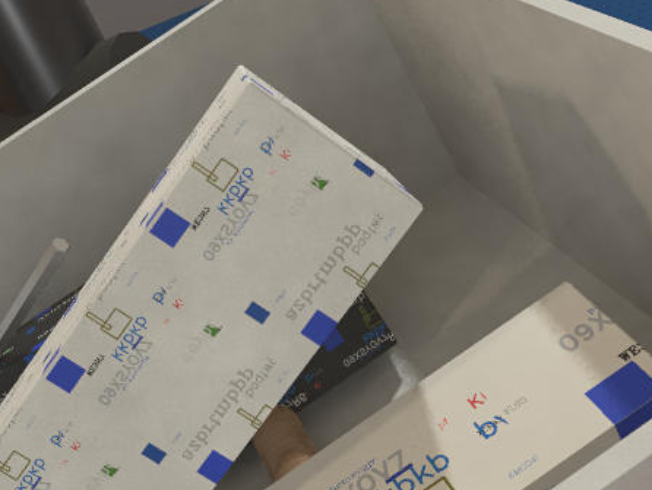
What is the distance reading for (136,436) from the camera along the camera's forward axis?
364 mm

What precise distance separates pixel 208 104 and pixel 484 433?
0.267 m

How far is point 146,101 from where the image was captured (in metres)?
0.557

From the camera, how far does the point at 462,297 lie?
55.3 cm

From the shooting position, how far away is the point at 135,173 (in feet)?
1.872

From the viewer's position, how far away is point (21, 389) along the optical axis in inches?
15.32

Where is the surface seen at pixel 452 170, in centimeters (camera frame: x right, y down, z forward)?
(7.4, -4.4, 63.8)

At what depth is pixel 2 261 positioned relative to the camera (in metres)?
0.564

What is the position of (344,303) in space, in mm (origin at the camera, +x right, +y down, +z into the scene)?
(6, 20, 361)

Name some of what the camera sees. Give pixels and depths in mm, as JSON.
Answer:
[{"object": "box", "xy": [174, 350], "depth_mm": 358}]

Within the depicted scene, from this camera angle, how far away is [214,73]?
0.564 m

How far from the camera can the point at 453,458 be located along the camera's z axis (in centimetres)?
37.2
